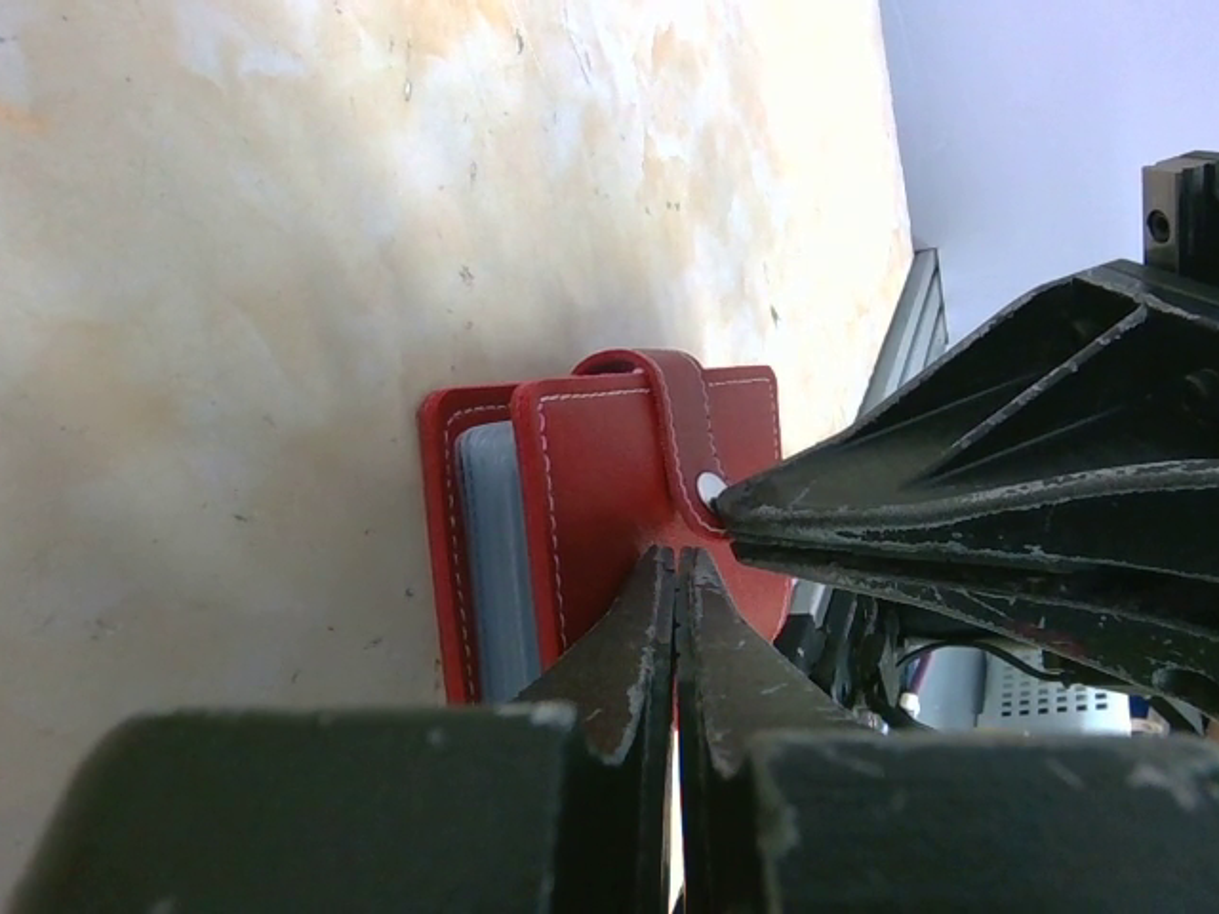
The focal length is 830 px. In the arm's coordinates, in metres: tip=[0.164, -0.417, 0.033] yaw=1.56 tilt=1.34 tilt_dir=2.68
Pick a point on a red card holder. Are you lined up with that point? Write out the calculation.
Red card holder: at (640, 423)
Where the gripper would land if lowered vertically: (674, 563)
Offset right in the picture ≈ -0.012 m
Offset up in the picture ≈ 0.024 m
Picture right, in the arm's axes = (cos(yaw), sin(yaw)) = (cos(1.56), sin(1.56)) = (0.011, 1.000)
Picture up, in the arm's axes = (-sin(yaw), cos(yaw)) = (-1.000, 0.011)
Move = offset right · picture right + offset up · picture up = -0.012 · (0.011, 1.000) + 0.024 · (-1.000, 0.011) = (-0.024, -0.012) m
Target = tip + move = (0.164, -0.417) + (-0.024, -0.012) = (0.140, -0.429) m
Distance to move = √((-0.024)² + (-0.012)²) = 0.027 m
Lined up (within 0.02 m)? 0.027 ≥ 0.02, so no
